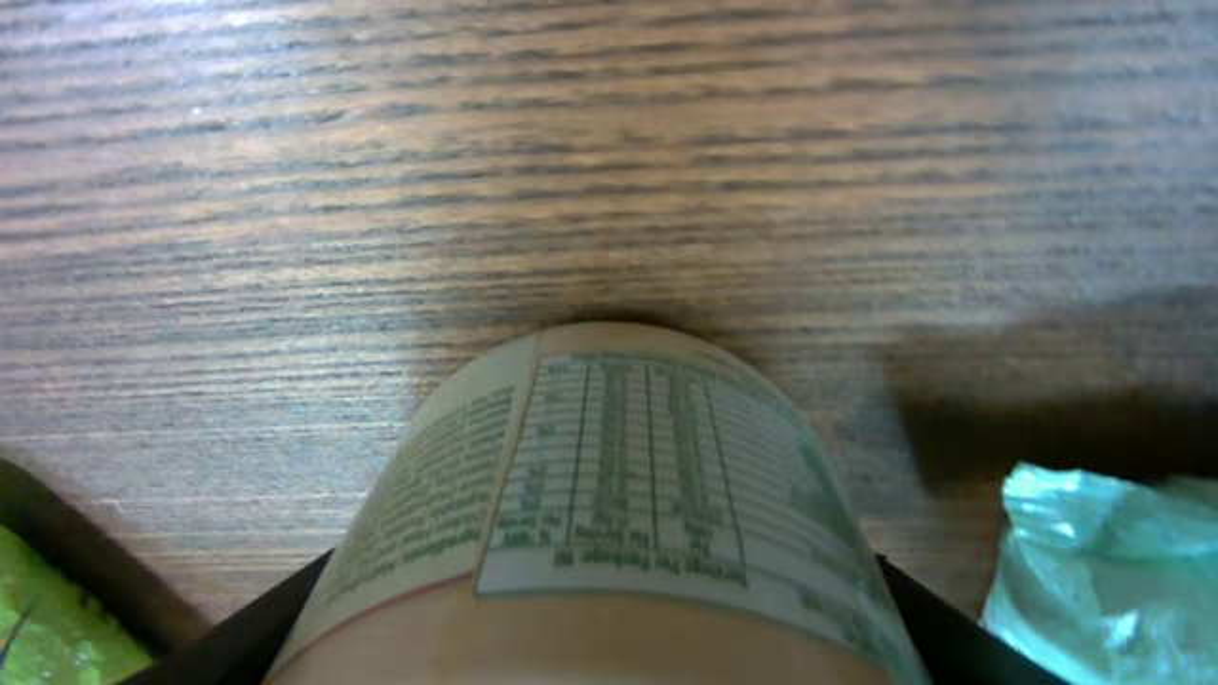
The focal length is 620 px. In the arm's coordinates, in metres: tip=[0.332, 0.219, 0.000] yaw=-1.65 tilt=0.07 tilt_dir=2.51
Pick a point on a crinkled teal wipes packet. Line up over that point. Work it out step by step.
Crinkled teal wipes packet: pixel (1100, 606)
Going straight down, the gripper lands at: (605, 500)
Error right in the image ≈ 0.067 m
Error up in the image ≈ 0.007 m, after correcting for the viewing angle (in raw pixels, the point is below the landing spot)
Image right, in the arm's axes = (cos(yaw), sin(yaw)) = (cos(-1.65), sin(-1.65)) = (-0.079, -0.997)
Image up, in the arm's axes = (-sin(yaw), cos(yaw)) = (0.997, -0.079)
Move = error right · image right + error up · image up = 0.067 · (-0.079, -0.997) + 0.007 · (0.997, -0.079) = (0.002, -0.067) m
New position = tip + move = (0.332, 0.219) + (0.002, -0.067) = (0.334, 0.152) m
Distance to move = √(0.002² + (-0.067)²) = 0.067 m
Already lined up (within 0.02 m)? 0.067 ≥ 0.02, so no
